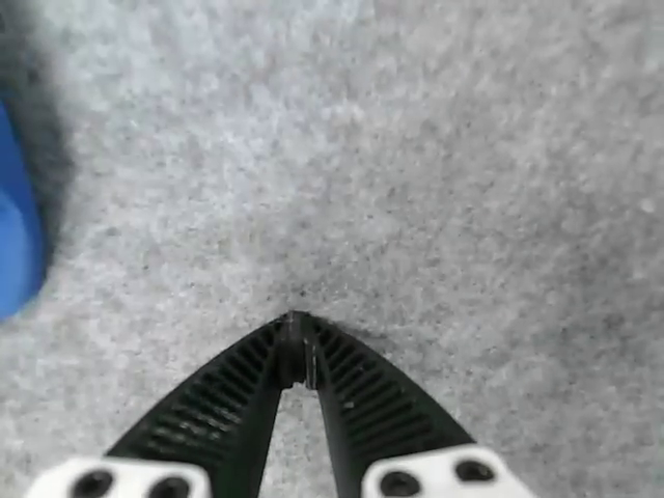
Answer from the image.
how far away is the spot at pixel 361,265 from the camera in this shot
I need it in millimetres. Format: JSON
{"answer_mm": 107}
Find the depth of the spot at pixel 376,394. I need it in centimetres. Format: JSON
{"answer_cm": 9.5}
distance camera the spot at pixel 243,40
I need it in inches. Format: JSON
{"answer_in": 3.7}
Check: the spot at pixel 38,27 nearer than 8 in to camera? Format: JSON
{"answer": true}
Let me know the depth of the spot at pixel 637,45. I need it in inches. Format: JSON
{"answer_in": 3.6}
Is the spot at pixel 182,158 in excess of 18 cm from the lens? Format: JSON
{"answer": false}
